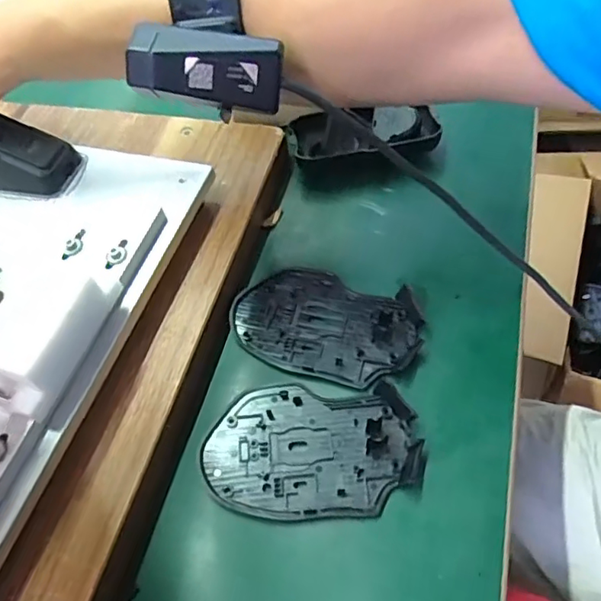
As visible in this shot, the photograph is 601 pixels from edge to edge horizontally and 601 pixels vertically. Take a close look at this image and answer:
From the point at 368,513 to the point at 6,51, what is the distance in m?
0.316

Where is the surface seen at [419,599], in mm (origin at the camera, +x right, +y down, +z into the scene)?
(58, 145, 266)

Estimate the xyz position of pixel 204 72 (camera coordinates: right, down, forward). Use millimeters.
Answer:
(-44, -104, 250)

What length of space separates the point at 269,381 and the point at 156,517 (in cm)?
9.5

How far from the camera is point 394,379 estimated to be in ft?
1.070

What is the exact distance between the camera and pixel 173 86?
252 millimetres

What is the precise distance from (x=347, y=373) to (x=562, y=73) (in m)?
0.188

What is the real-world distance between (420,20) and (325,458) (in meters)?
0.225

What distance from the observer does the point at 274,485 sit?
0.292 metres

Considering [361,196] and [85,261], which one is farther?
[361,196]

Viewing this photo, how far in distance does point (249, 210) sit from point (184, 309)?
0.091 metres

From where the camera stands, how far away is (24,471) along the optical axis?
259 millimetres

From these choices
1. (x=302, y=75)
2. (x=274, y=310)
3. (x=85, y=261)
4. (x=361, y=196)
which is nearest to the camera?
(x=302, y=75)

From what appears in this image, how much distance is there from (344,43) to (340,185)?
157 millimetres

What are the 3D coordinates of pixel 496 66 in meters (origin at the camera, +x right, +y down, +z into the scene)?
(0.092, -0.110, 0.258)

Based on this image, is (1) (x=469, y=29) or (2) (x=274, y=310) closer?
(1) (x=469, y=29)

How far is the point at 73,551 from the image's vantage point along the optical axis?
262 mm

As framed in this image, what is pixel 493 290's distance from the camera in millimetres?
359

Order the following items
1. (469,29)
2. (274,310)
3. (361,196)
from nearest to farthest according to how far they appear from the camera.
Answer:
1. (469,29)
2. (274,310)
3. (361,196)

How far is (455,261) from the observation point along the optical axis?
0.374 meters

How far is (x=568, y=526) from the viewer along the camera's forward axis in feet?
1.403

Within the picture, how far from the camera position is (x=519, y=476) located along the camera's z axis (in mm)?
454

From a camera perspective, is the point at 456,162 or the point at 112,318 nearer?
the point at 112,318
